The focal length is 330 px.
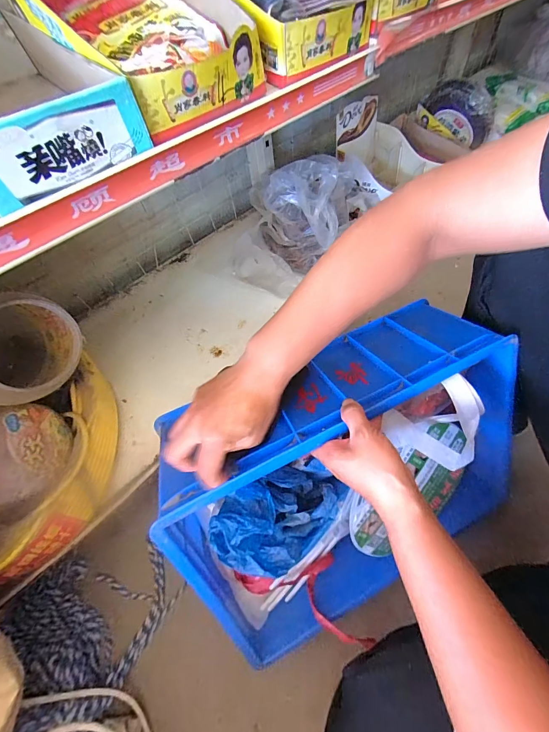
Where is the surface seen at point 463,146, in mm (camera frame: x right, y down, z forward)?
(510, -591, 767)

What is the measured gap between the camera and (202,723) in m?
0.580

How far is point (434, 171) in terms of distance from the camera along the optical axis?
26.5 cm

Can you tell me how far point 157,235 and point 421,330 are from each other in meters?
0.613

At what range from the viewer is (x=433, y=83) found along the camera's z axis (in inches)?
34.68

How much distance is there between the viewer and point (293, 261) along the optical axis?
0.713 meters

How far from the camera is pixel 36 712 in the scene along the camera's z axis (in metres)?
0.532

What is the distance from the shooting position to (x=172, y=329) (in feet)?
2.343

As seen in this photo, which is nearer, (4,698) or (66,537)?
(4,698)

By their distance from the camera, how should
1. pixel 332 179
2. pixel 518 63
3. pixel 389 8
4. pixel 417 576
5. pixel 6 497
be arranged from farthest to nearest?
pixel 518 63 → pixel 332 179 → pixel 6 497 → pixel 389 8 → pixel 417 576

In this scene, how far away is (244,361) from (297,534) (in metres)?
0.223

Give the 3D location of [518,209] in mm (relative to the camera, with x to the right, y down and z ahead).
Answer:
(182, -117, 216)

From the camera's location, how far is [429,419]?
1.482ft

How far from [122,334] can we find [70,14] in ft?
1.651

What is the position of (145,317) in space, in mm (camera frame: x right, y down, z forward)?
(-270, -115, 732)

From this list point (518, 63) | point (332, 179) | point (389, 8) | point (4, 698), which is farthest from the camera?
point (518, 63)

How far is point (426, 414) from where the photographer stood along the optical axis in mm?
446

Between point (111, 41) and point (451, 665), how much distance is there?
65.1 centimetres

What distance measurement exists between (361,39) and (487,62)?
1060mm

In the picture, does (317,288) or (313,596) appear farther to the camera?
(313,596)

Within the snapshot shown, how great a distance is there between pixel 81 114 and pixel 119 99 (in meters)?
0.034

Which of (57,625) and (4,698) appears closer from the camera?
(4,698)

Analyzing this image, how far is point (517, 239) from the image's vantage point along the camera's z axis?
0.234 metres
